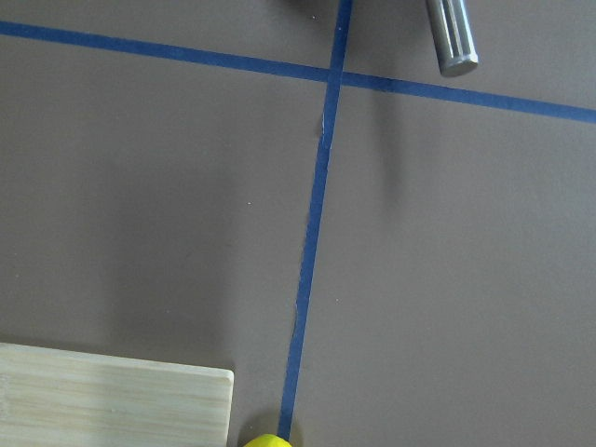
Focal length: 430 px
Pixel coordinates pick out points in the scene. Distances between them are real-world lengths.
range the spot at 76,174 to the spot at 106,142 - 0.034 m
camera depth of the spot at 303,234 - 0.335 m
est. distance the spot at 372,260 to the spot at 303,234 - 0.059 m
spatial distance the spot at 349,338 to the spot at 566,86 - 0.261 m
